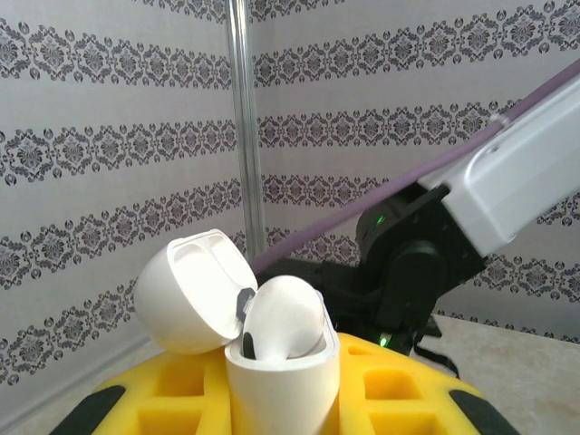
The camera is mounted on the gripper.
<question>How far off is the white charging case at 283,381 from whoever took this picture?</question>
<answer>5.7 cm.</answer>
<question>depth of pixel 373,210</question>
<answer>26.6 cm.</answer>
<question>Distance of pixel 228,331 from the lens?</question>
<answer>6.6 cm.</answer>
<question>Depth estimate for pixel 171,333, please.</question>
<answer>6.5 cm.</answer>
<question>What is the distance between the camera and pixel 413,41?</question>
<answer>61.8 cm.</answer>
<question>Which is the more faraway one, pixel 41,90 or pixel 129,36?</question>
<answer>Pixel 129,36.</answer>
